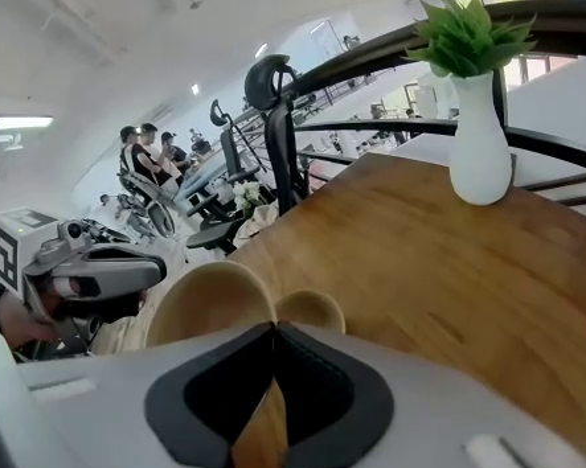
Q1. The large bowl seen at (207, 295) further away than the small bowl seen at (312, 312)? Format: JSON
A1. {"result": false}

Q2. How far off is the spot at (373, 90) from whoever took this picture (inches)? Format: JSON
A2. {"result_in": 183.7}

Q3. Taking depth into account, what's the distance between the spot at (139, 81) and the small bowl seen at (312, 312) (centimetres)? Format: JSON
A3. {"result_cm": 495.1}

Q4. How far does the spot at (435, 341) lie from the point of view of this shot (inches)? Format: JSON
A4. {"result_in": 7.7}

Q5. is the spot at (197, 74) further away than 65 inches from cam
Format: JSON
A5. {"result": true}

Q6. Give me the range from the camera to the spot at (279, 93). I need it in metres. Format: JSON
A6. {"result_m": 0.615}

